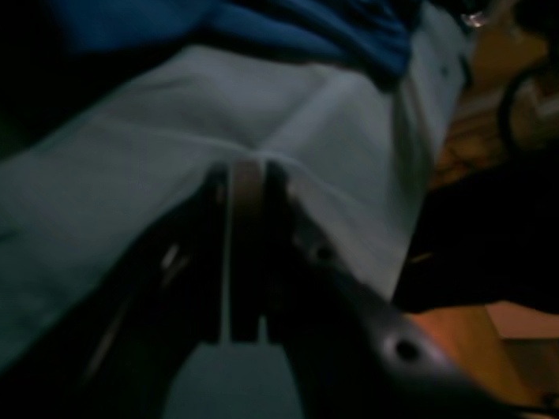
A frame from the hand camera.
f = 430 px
Q1. For the point at (80, 0) and the point at (38, 232), whose distance to the camera is larger?
A1. the point at (80, 0)

Q2. Give me the range from the camera to the point at (1, 135). Use cm.
A2. 14.7 centimetres

Q3. Between the point at (129, 109) and the point at (367, 141), which is at greater depth?
A3. the point at (367, 141)

Q4. What depth does the camera see the point at (121, 172) at? Use cm.
A4. 18.2 centimetres

Q5. Depth reading at the point at (425, 87)? Use cm.
A5. 51.3 centimetres

